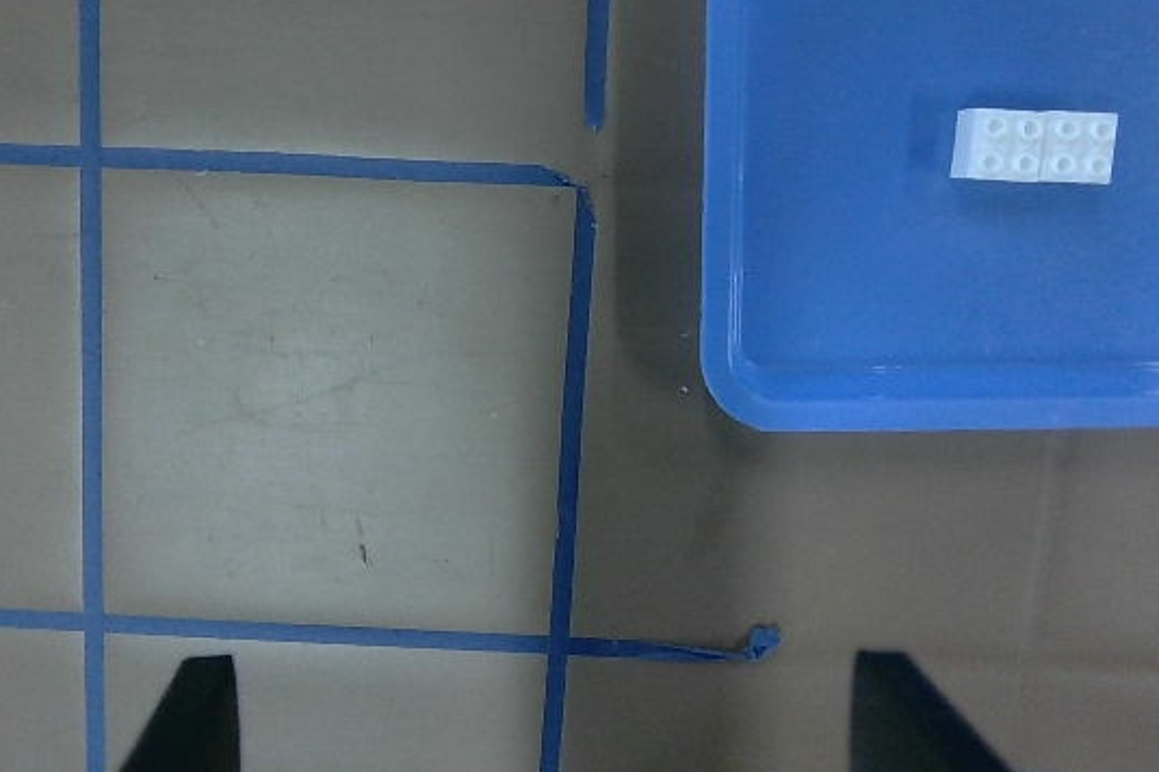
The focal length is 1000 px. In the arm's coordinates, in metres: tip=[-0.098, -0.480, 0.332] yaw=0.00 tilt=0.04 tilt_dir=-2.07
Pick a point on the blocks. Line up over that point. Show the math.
Blocks: pixel (1034, 148)
Spot straight below the gripper: (510, 324)
Error right in the image ~ 0.237 m
Error up in the image ~ 0.082 m
Image right, in the arm's axes = (cos(yaw), sin(yaw)) = (cos(0.00), sin(0.00)) = (1.000, 0.000)
Image up, in the arm's axes = (-sin(yaw), cos(yaw)) = (0.000, 1.000)
Move = error right * image right + error up * image up = 0.237 * (1.000, 0.000) + 0.082 * (0.000, 1.000) = (0.237, 0.082) m
Target = tip + move = (-0.098, -0.480) + (0.237, 0.082) = (0.139, -0.398) m
Length of the move = sqrt(0.237**2 + 0.082**2) = 0.251 m
Lined up already (within 0.02 m)? 0.251 >= 0.02, so no
